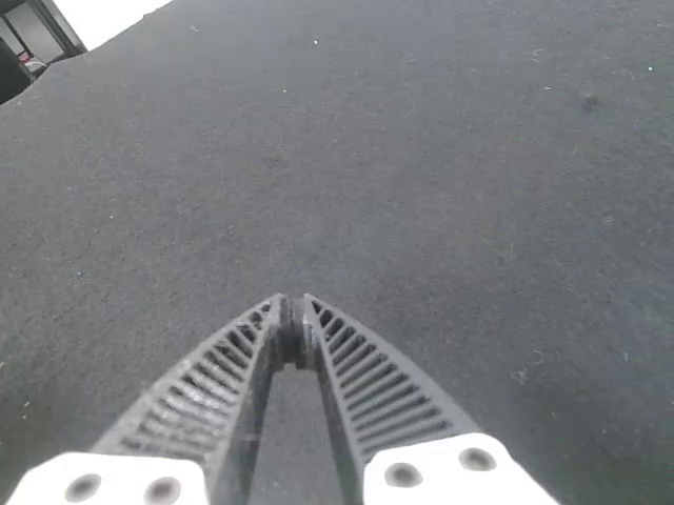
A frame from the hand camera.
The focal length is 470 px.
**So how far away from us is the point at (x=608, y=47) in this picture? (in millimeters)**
255 mm

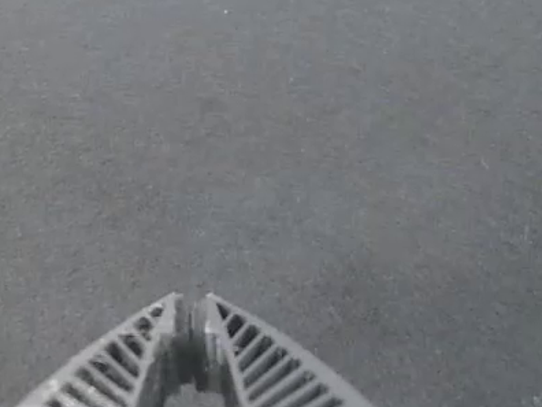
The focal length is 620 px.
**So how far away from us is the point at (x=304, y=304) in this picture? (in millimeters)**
203 mm

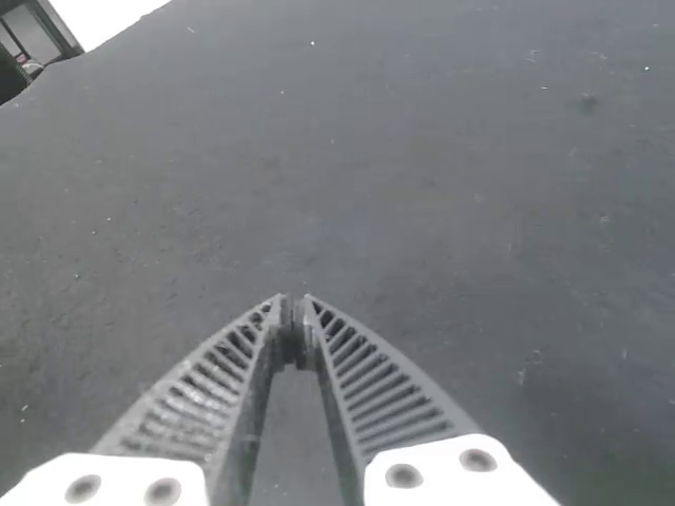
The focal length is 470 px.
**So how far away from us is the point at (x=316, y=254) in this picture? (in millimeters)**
229 mm

